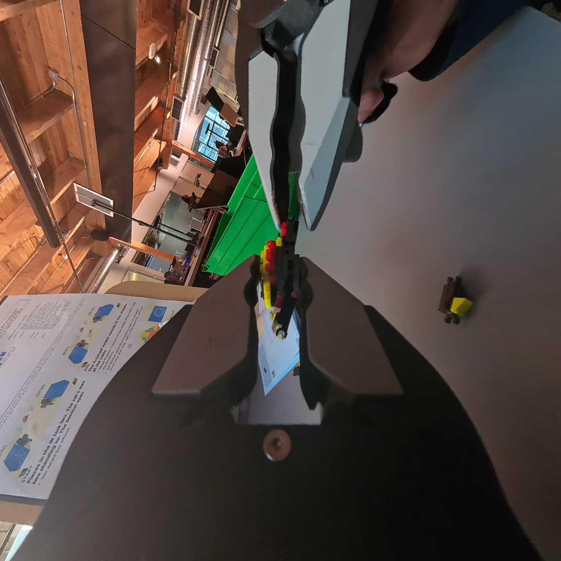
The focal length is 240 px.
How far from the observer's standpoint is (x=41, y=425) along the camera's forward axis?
32.3 cm

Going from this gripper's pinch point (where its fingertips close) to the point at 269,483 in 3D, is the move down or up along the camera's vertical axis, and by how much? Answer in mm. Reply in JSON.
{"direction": "down", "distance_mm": 53}

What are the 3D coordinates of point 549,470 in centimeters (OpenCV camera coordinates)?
(9.9, 7.0, 8.7)

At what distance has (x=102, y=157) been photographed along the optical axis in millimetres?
4424

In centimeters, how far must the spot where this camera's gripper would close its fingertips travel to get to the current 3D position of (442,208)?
12.2

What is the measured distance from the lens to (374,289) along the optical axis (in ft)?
0.641

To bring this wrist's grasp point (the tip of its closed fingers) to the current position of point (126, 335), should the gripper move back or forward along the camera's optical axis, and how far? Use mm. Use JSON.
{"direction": "forward", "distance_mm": 249}

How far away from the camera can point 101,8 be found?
9.124 ft

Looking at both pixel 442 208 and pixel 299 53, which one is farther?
pixel 442 208

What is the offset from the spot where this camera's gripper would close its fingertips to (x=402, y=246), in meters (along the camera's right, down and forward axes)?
(0.097, -0.012, 0.034)

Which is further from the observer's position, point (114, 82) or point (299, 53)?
point (114, 82)

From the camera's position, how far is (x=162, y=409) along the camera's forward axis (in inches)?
2.35

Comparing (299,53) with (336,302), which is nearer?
(336,302)

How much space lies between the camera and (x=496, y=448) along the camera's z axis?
101 millimetres

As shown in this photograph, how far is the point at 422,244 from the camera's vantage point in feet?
0.561

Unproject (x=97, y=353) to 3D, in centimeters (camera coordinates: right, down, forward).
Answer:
(-29.7, 11.8, 38.3)

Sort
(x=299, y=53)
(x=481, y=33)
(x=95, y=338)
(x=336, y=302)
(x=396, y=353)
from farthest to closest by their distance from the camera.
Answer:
(x=95, y=338) > (x=481, y=33) > (x=299, y=53) > (x=336, y=302) > (x=396, y=353)

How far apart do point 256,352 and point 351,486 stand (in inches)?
1.71

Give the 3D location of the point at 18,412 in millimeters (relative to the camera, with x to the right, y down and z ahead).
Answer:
(-372, 188, 334)

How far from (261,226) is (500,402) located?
381 millimetres

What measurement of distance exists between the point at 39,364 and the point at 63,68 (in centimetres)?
500.6

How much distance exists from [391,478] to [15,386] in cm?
54.2

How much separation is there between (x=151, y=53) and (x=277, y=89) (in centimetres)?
677.5

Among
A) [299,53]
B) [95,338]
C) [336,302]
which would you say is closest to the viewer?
[336,302]

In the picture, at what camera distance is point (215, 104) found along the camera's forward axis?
308.9 cm

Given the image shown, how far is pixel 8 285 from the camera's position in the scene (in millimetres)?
4256

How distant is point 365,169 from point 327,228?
3.14 inches
